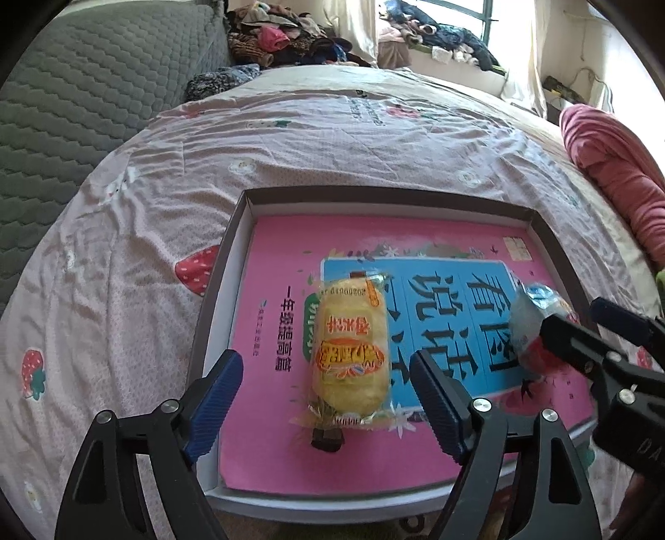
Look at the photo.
Tell me the distance from the camera to the yellow snack packet at column 351, row 353. Use centimeters. Tell me briefly. Estimated at 12.8cm.
Which is nearer to us in this shot, the spot at pixel column 385, row 339 or the pink book at column 270, row 315? Tell me briefly. The spot at pixel column 385, row 339.
For the log: distance between the yellow snack packet at column 351, row 353 and the shallow box at column 233, row 233, in centimeters? Answer in a sentence. I get 12.3cm.
Looking at this photo, what's the depth of the shallow box at column 233, row 233, in centimeters? Answer in a sentence. It's about 18.1cm away.
What's the distance to the spot at pixel column 230, row 459 from the camera position, in centimeters? Tell me briefly. 11.3cm from the camera.
Estimate the distance between the camera and the spot at pixel column 348, row 465. Use centimeters. Answer in a sentence. That's 11.6cm.
In terms of depth, which comes first from the camera: the spot at pixel column 270, row 269 or the spot at pixel column 409, row 78? Answer in a sentence. It's the spot at pixel column 270, row 269.
what is distance of the spot at pixel column 233, row 434 to the camera
Use centimeters. Tell me briefly. About 12.3cm.
